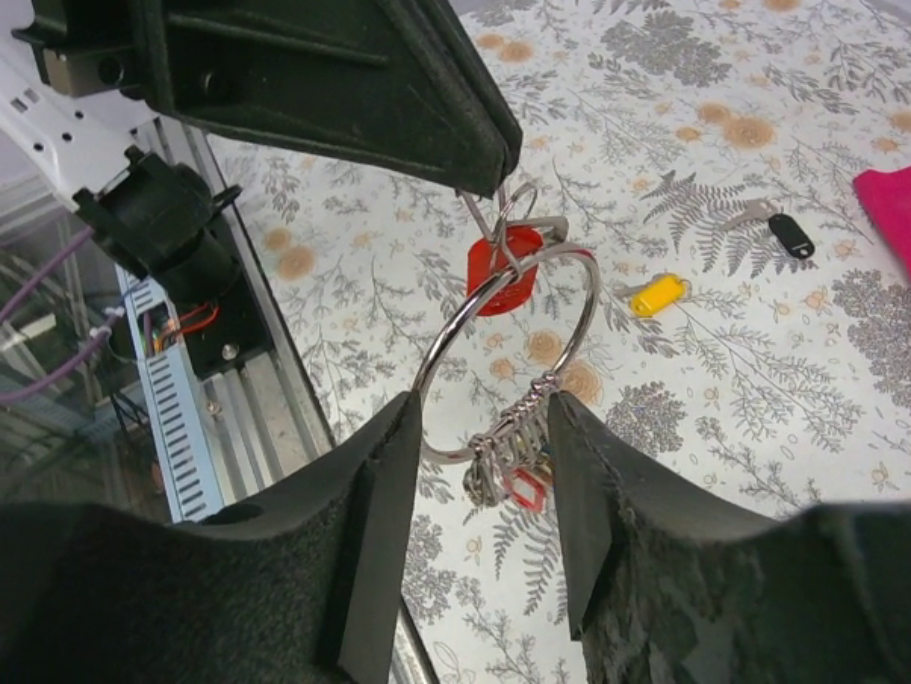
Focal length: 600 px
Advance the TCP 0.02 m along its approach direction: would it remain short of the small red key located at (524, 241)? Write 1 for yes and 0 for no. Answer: 1
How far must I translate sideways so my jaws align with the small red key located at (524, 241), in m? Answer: 0.011 m to the right, approximately.
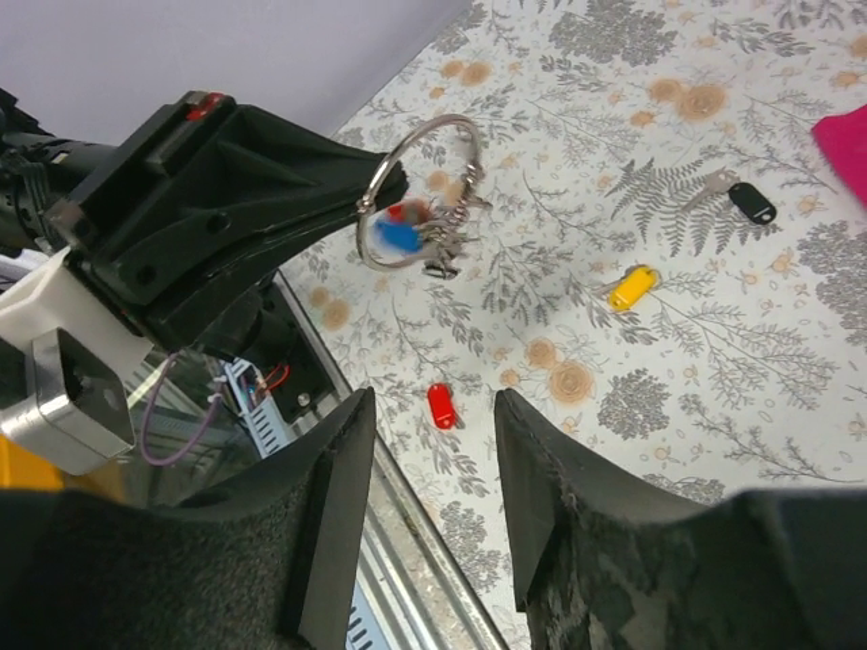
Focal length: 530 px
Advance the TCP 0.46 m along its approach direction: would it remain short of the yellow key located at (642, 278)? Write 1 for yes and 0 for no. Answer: 0
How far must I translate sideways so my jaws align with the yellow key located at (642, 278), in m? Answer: 0.186 m to the right, approximately.
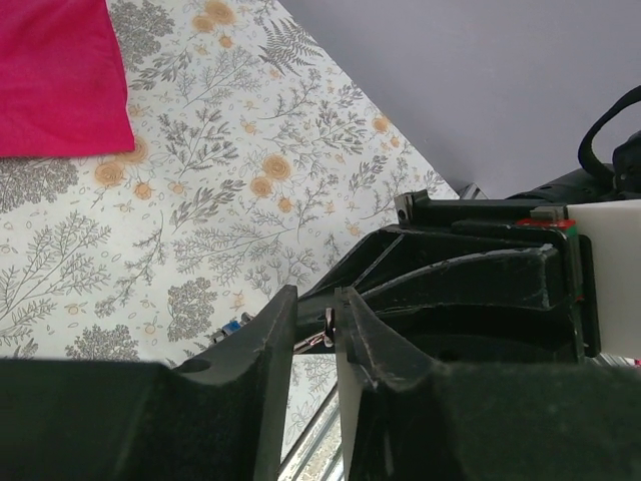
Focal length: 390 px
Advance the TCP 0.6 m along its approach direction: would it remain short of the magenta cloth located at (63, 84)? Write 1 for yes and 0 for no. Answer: 0
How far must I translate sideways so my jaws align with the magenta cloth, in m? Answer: 0.278 m to the left, approximately.
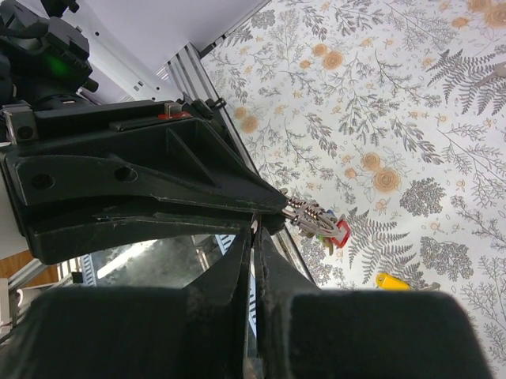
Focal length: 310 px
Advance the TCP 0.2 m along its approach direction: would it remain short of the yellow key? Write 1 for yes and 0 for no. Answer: 0
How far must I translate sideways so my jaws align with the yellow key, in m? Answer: 0.191 m to the right, approximately.
